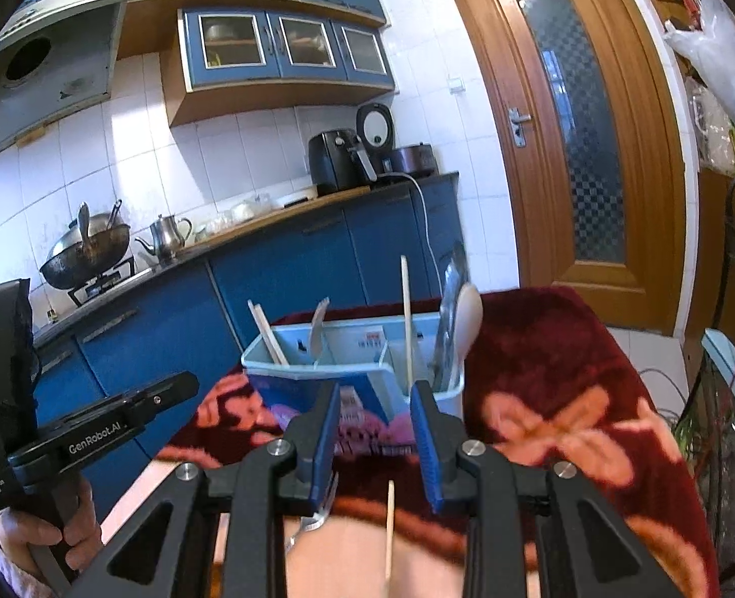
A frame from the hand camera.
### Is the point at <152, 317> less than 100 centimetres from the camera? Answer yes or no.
yes

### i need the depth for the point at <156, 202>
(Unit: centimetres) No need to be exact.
96 centimetres

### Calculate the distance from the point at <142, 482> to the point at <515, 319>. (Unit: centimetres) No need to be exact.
56 centimetres

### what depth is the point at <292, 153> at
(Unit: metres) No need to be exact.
1.38 metres

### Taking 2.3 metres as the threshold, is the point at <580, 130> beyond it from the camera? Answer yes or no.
no

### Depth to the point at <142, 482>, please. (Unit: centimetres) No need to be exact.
26 centimetres

